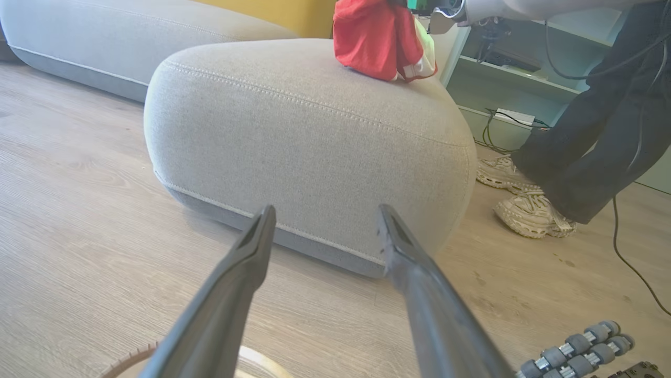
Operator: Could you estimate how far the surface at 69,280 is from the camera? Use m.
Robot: Roughly 0.412 meters
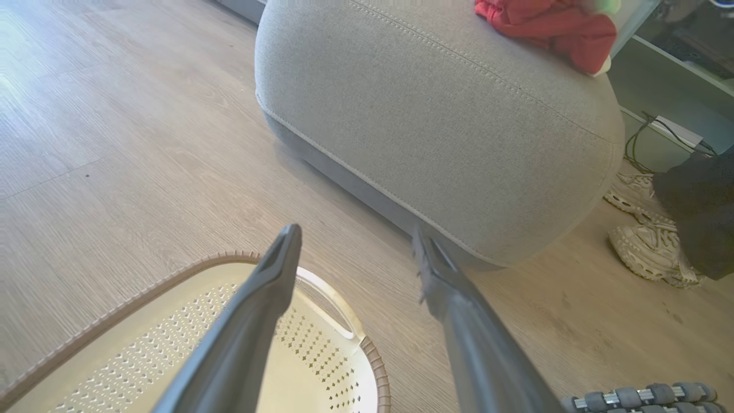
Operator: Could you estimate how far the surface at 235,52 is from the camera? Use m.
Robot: Roughly 0.860 meters
